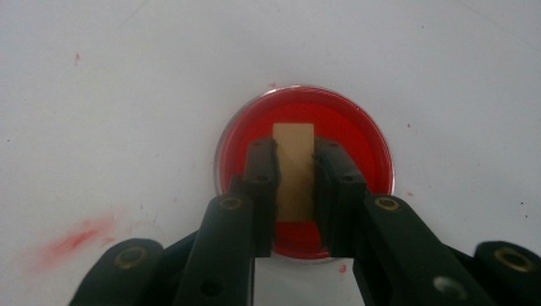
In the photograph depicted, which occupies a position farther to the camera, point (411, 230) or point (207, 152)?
point (207, 152)

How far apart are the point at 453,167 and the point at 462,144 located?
0.014m

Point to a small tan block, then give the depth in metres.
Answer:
[294,172], 0.099 metres

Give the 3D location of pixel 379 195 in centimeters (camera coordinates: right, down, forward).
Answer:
(3.1, 1.2, 7.7)

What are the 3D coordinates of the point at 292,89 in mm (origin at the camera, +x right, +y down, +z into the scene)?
(11, -29, 126)

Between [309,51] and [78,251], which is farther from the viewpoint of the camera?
[309,51]

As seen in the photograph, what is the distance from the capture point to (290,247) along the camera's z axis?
111 mm

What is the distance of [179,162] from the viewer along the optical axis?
0.132 m

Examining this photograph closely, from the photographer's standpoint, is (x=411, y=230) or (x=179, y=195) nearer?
(x=411, y=230)

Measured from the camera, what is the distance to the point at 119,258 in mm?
60

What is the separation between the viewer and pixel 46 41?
0.140m

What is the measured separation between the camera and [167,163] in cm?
13.1

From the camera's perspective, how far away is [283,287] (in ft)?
0.403

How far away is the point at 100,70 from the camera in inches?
5.47

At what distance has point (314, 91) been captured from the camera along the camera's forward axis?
0.417ft

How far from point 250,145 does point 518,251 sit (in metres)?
0.083

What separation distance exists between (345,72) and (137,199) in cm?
12.2

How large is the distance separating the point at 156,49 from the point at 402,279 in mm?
147
